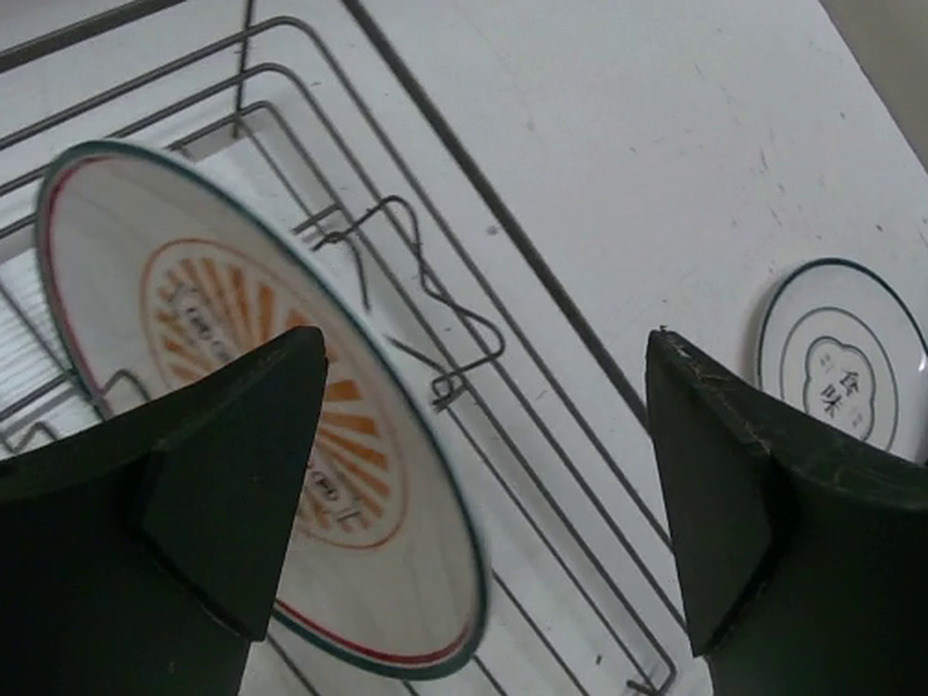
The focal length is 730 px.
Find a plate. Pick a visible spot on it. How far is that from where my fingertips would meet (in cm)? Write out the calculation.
Where the fingertips would meet: at (481, 346), depth ≈ 14.9 cm
Plate: at (172, 280), depth ≈ 22.7 cm
Ahead = object depth - fingertip depth = 22.7 - 14.9 = 7.8 cm
Right of the fingertips ≈ -10.0 cm
Down from the fingertips ≈ -1.2 cm
Straight-line distance = √(ahead² + right² + down²) = √(7.8² + (-10.0)² + (-1.2)²) = 12.7 cm
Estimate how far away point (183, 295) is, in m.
0.230
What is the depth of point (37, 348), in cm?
29.7
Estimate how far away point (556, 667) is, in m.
0.369
